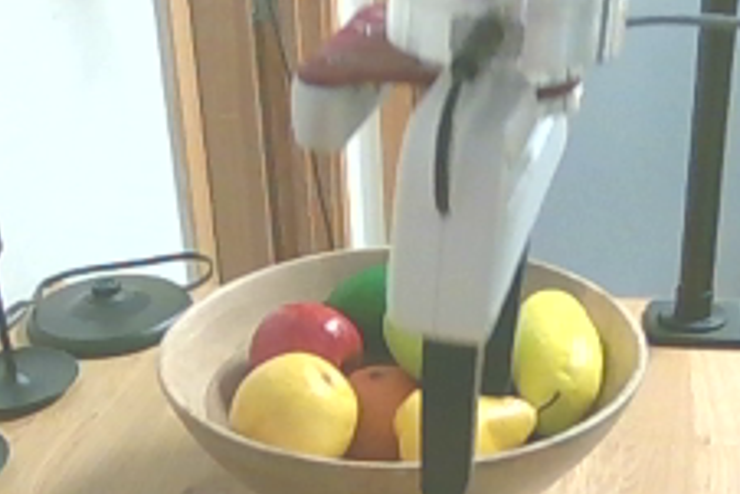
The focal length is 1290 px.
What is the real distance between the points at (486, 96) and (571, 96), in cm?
5.7
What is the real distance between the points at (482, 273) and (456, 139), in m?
0.04
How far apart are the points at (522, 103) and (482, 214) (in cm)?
4.8
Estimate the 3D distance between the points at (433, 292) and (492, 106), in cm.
6.3
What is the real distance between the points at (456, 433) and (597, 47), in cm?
15.3
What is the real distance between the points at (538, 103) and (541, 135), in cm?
4.0
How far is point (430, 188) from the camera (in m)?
0.41
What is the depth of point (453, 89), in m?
0.40
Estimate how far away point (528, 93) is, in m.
0.44
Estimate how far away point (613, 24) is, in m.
0.45
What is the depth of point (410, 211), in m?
0.42
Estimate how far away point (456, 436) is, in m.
0.51
